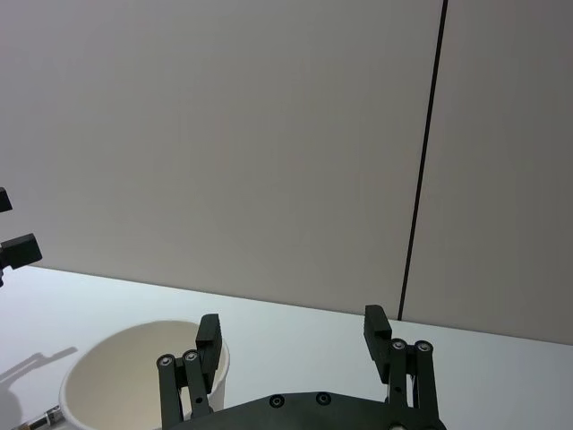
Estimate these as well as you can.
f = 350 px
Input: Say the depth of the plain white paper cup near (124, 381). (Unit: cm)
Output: 22.9 centimeters.
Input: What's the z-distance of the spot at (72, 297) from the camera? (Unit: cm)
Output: 47.4 centimeters.
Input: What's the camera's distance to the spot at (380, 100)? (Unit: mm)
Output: 349 millimeters.
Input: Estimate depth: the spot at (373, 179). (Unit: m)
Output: 0.379 meters.
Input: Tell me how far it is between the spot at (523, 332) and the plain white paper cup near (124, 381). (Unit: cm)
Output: 41.3 centimeters.
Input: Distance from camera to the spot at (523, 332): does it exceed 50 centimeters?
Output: No.
